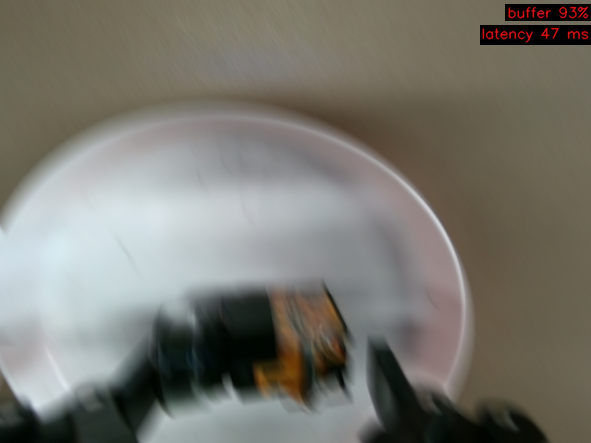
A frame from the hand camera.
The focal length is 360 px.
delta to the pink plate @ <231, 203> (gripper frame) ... 1.5 centimeters to the left / 7.0 centimeters up / 1.8 centimeters back
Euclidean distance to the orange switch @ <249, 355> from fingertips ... 4.5 centimeters
